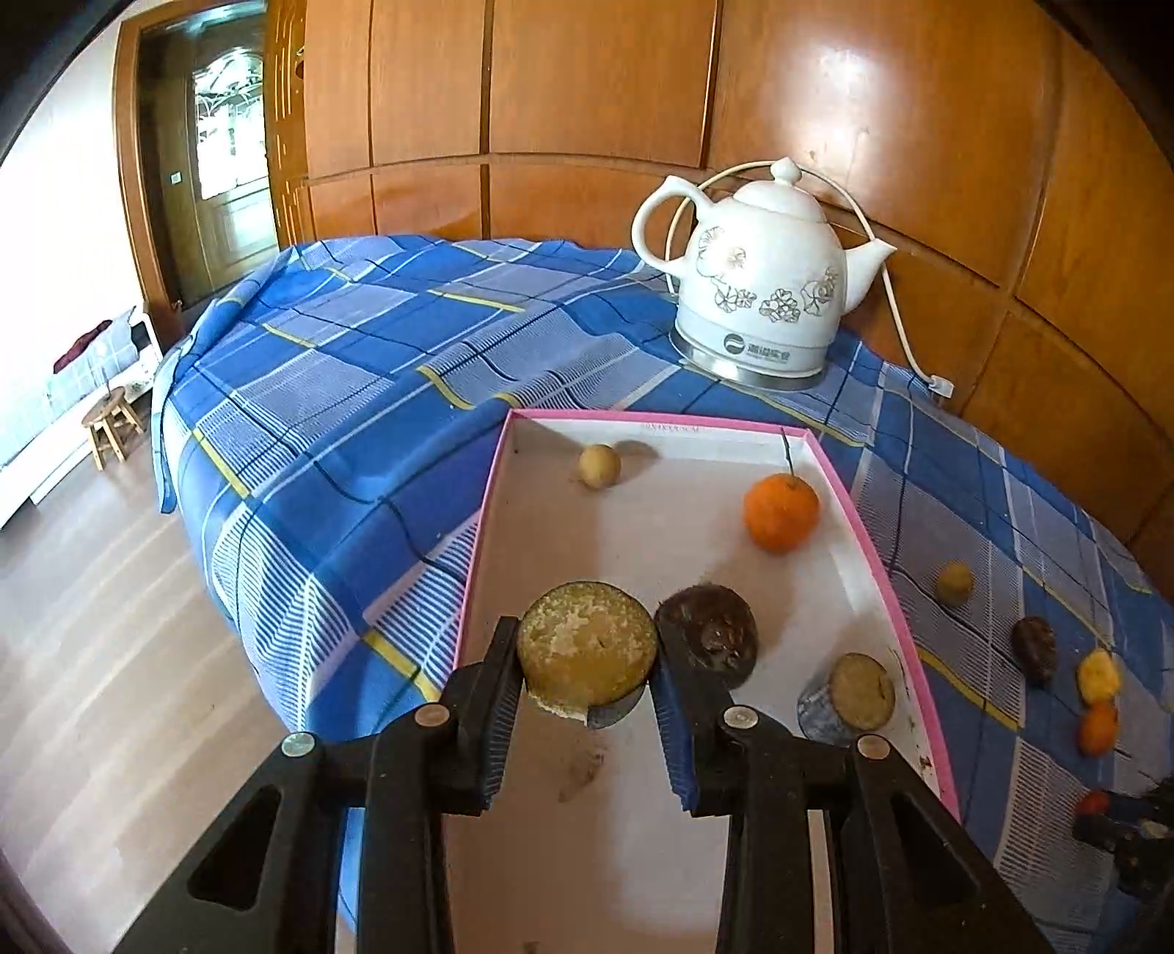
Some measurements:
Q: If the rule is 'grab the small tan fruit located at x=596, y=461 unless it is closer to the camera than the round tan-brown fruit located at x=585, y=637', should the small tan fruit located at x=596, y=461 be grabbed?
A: yes
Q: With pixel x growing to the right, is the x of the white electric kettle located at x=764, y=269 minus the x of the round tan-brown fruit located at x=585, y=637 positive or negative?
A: positive
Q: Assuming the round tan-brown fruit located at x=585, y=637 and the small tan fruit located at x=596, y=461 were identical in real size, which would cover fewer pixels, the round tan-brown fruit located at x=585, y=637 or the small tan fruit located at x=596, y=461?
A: the small tan fruit
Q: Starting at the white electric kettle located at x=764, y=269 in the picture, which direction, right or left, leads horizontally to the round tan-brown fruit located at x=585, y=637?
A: left
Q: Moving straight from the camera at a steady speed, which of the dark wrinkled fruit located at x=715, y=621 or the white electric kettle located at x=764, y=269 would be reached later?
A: the white electric kettle
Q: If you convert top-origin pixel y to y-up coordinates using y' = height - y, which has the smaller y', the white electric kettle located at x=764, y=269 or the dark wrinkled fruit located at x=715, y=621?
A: the dark wrinkled fruit
